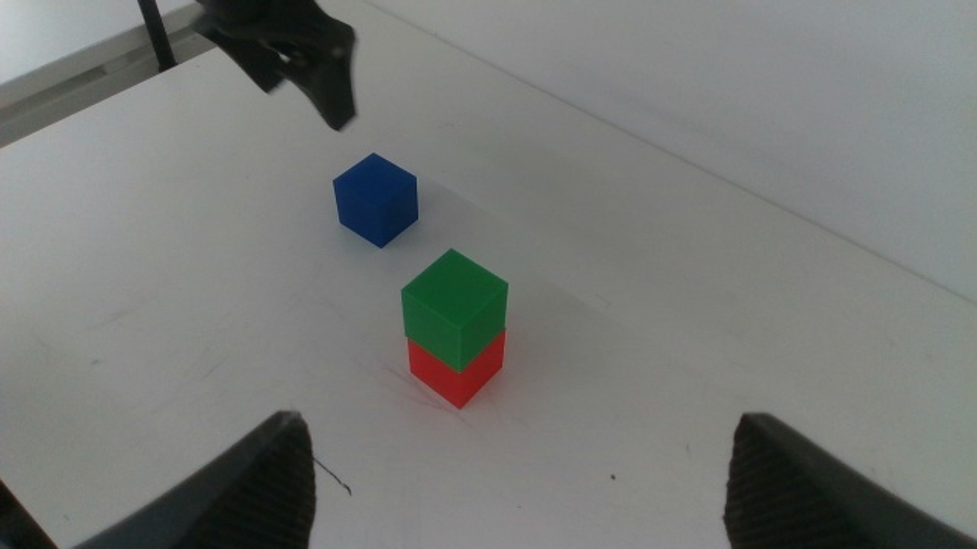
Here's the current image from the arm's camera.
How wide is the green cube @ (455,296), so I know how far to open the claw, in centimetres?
Probably around 7.0 centimeters.
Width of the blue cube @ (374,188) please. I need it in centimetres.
I'd put it at 7.4 centimeters.
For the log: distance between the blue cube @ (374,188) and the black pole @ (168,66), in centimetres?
Roughly 41.4 centimeters.
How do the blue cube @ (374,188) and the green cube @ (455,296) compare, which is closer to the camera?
The green cube, it seems.
